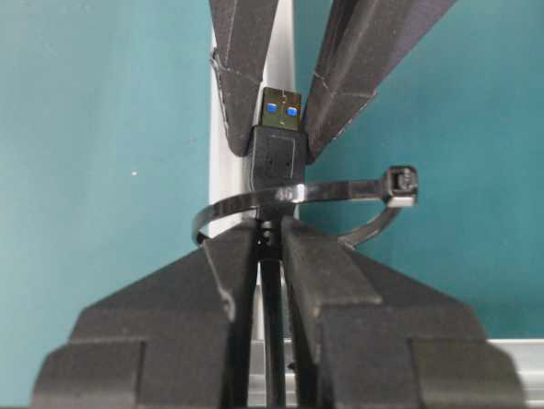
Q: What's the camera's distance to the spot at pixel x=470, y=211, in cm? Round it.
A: Close to 23 cm.
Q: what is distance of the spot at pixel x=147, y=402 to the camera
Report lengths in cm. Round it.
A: Roughly 6 cm from the viewpoint.
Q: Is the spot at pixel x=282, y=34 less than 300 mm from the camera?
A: yep
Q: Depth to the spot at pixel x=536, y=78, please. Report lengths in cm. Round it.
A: I'd estimate 25 cm.
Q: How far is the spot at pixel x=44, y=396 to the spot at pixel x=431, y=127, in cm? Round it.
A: I'd say 21 cm.
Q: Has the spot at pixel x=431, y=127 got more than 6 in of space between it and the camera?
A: yep
